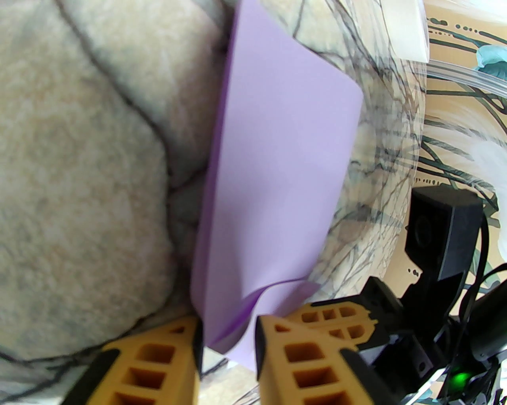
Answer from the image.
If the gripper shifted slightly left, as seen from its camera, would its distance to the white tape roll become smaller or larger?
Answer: larger
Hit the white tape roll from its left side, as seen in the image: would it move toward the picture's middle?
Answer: no
